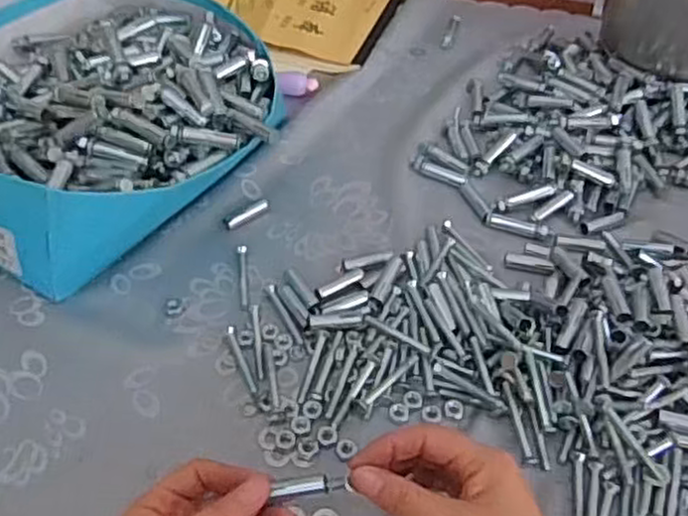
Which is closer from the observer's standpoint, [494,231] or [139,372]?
[139,372]

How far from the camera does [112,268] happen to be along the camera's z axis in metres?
0.561

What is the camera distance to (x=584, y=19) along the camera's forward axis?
808mm

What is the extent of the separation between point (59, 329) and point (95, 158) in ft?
0.420

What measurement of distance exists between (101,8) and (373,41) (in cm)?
27.2

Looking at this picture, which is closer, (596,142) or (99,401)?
(99,401)

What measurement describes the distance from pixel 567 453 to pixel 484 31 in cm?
50.4

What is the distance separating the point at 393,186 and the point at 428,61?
0.201 metres

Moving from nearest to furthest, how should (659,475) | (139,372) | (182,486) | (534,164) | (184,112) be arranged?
1. (182,486)
2. (659,475)
3. (139,372)
4. (184,112)
5. (534,164)

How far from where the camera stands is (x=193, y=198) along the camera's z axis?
23.78 inches

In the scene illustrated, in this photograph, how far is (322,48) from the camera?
2.478ft

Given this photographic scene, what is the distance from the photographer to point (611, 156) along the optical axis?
2.105 ft

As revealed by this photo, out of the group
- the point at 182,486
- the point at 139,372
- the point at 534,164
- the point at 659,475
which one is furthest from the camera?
the point at 534,164

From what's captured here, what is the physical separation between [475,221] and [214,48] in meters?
0.271

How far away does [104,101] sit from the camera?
1.775 feet

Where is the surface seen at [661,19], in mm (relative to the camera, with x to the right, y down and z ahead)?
(301, -226, 685)

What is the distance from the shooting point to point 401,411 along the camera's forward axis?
19.11 inches

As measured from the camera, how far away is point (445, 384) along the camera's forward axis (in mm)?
494

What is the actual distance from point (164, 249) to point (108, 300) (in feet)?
0.201

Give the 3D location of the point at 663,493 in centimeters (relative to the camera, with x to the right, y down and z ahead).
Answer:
(19.5, 14.4, 44.1)

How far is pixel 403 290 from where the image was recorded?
1.782 ft

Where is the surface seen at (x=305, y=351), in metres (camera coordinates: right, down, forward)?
(-0.027, 0.065, 0.510)

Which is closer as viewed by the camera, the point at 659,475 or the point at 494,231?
the point at 659,475
